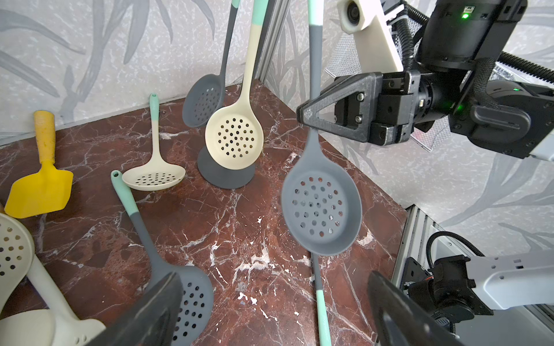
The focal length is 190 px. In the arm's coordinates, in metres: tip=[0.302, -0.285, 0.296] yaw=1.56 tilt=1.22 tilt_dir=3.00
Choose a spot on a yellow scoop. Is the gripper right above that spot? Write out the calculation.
Yellow scoop: pixel (52, 185)
Where the gripper would land: (212, 332)
Gap right in the image: about -0.293 m
Gap up in the image: about 0.169 m
Image right, in the arm's axes = (cos(yaw), sin(yaw)) = (cos(1.56), sin(1.56)) = (0.011, 1.000)
Image up, in the arm's axes = (-sin(yaw), cos(yaw)) = (-1.000, 0.011)
Move = gap right * image right + gap up * image up = -0.293 * (0.011, 1.000) + 0.169 * (-1.000, 0.011) = (-0.172, -0.291) m
Goal = tip + move = (0.302, -0.285) + (-0.172, -0.291) = (0.130, -0.576) m
Distance to move = sqrt((-0.172)^2 + (-0.291)^2) = 0.338 m
Lined up (within 0.02 m)? 0.338 >= 0.02, so no
